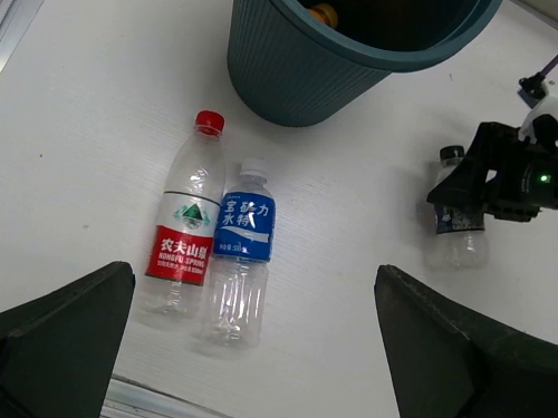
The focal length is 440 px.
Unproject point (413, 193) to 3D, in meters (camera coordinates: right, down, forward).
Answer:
(0.179, -0.020, 0.590)

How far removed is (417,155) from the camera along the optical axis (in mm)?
600

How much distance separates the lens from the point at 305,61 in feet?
1.210

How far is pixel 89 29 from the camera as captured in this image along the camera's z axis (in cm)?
51.0

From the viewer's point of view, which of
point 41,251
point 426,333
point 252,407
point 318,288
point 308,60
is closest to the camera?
point 426,333

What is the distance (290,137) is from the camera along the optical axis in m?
0.556

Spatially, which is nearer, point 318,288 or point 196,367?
point 196,367

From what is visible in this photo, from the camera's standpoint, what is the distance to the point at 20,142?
47.2 centimetres

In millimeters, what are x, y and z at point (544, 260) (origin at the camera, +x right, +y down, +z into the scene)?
(378, 74, 628)

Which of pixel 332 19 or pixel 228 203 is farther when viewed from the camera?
pixel 332 19

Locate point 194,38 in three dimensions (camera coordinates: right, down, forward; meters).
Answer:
(-0.104, -0.210, 0.542)

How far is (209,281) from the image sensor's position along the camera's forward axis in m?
0.488

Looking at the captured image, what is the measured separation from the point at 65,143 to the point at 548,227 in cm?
65.6

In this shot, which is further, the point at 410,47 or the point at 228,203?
the point at 228,203

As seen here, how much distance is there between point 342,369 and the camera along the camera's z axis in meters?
0.528

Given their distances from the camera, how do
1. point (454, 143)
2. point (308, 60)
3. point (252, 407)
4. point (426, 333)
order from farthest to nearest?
point (454, 143) > point (252, 407) > point (308, 60) > point (426, 333)

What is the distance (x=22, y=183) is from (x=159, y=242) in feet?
0.554

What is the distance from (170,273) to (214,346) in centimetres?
11.5

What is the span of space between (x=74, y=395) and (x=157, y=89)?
46.6 cm

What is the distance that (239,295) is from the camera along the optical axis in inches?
19.17

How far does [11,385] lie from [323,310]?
0.474m

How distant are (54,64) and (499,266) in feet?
2.042

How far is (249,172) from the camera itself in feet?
1.617
